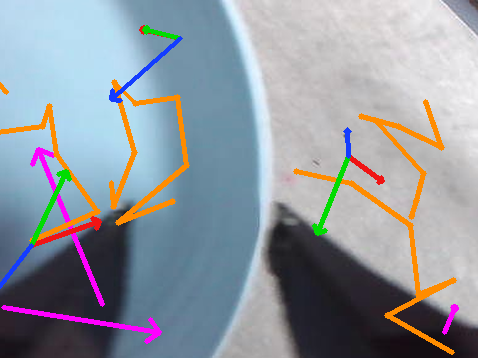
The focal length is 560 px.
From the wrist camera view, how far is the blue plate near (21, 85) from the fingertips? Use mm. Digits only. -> 97
